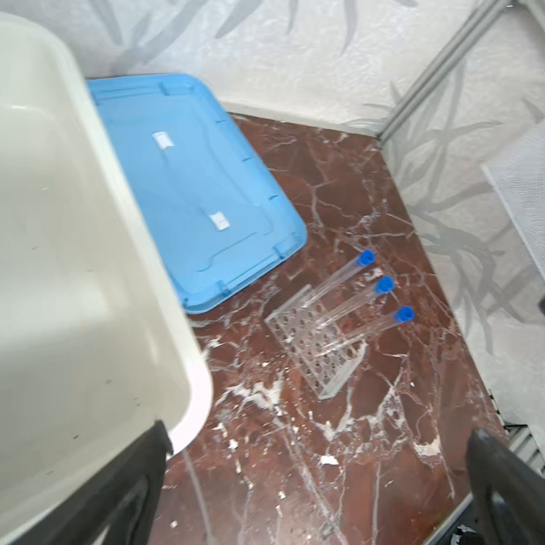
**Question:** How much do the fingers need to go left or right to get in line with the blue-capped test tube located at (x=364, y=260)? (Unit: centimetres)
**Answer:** right by 6.1 centimetres

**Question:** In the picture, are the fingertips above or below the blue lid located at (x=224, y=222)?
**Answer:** below

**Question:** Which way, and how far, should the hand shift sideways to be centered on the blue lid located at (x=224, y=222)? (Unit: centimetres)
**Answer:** left by 12.9 centimetres

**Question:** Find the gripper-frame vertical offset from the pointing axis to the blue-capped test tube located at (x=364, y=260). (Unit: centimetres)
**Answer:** down by 6.1 centimetres

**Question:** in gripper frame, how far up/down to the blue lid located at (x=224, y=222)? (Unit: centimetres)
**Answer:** down by 5.5 centimetres

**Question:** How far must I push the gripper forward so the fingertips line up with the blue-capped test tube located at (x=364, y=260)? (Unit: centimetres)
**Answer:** around 26.2 centimetres

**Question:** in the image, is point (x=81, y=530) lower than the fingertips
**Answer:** yes

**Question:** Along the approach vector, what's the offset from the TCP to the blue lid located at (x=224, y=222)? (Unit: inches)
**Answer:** around 14.8 inches

